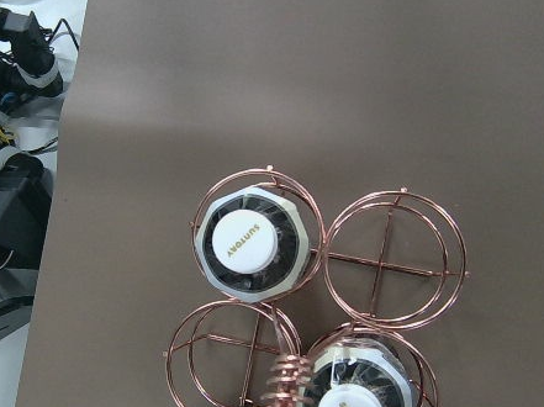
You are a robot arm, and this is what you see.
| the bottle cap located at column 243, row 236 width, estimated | 30 mm |
